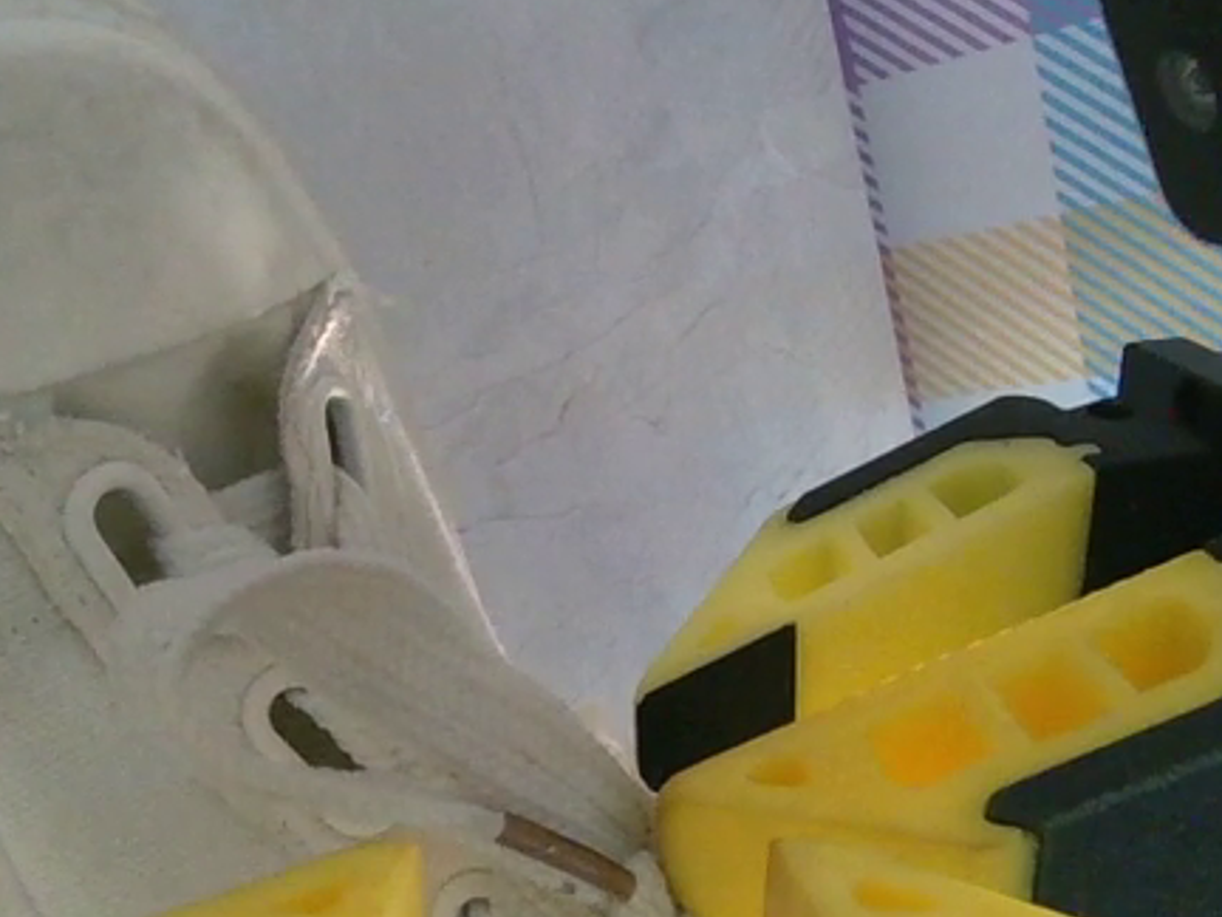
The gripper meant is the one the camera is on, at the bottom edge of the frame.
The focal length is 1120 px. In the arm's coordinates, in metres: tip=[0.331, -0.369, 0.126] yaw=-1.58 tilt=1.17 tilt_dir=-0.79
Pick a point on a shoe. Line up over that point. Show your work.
Shoe: pixel (89, 615)
Where the gripper would land: (163, 874)
Gap right in the image ≈ -0.011 m
Gap up in the image ≈ 0.027 m
Image right, in the arm's axes = (cos(yaw), sin(yaw)) = (cos(-1.58), sin(-1.58)) = (-0.009, -1.000)
Image up, in the arm's axes = (-sin(yaw), cos(yaw)) = (1.000, -0.009)
Move = gap right × image right + gap up × image up = -0.011 × (-0.009, -1.000) + 0.027 × (1.000, -0.009) = (0.027, 0.011) m
Target = tip + move = (0.331, -0.369) + (0.027, 0.011) = (0.358, -0.358) m
Distance to move = √(0.027² + 0.011²) = 0.029 m
Lined up already (within 0.02 m)? 0.029 ≥ 0.02, so no
